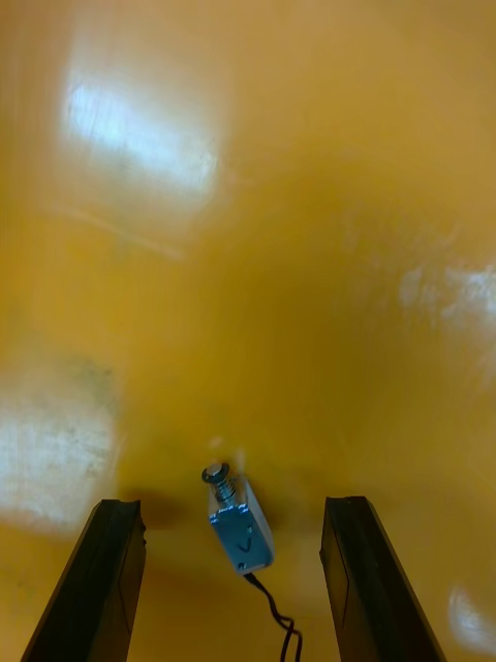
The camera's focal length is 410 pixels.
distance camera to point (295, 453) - 102 mm
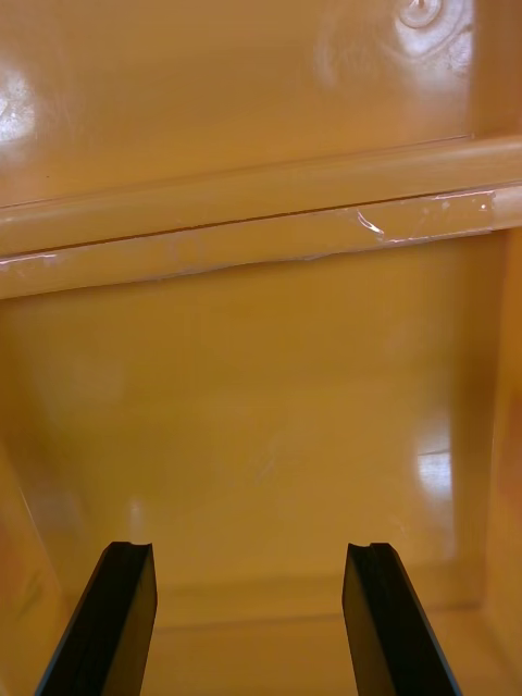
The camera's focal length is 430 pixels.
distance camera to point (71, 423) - 259 mm
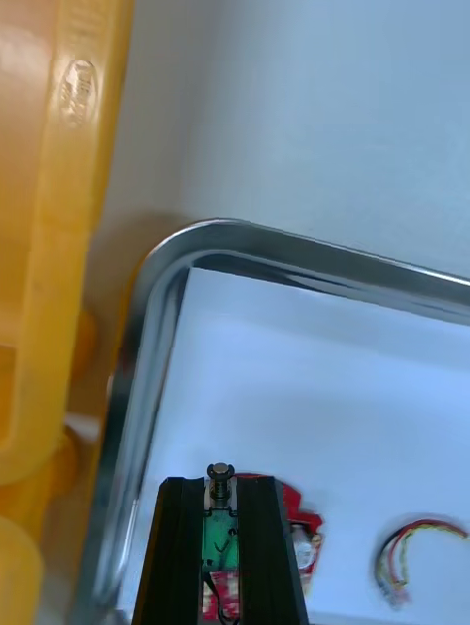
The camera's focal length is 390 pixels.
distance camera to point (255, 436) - 209 mm
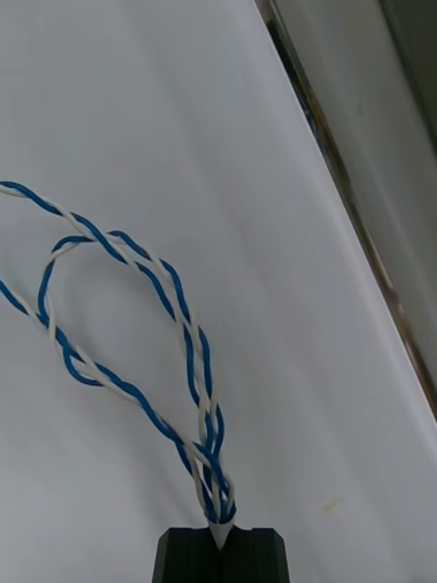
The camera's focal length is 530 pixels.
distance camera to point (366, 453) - 133 mm
